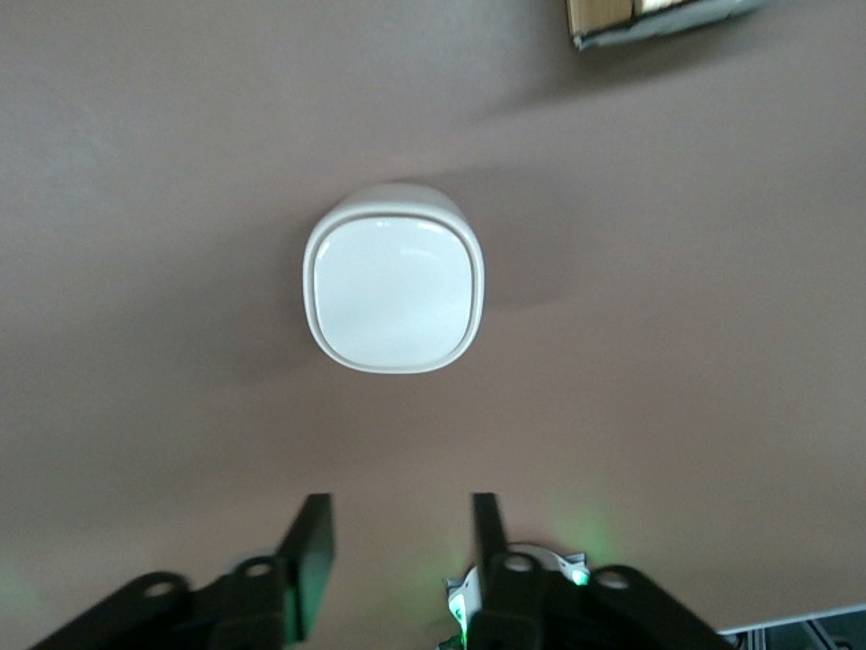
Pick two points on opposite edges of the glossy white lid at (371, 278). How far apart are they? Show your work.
Physical span ≈ 13.0 cm
Opposite edges: (305, 278), (482, 278)
Apparent span = 482 − 305 = 177 px
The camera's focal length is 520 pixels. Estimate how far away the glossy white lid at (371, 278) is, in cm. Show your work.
Distance = focal length × physical span ÷ apparent span = 520 × 13.0 ÷ 177 = 38.2 cm
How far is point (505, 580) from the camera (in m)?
0.101
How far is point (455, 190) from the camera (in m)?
0.473
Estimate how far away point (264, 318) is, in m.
0.521
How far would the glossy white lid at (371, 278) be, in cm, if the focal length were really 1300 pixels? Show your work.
Distance = focal length × physical span ÷ apparent span = 1300 × 13.0 ÷ 177 = 95.5 cm
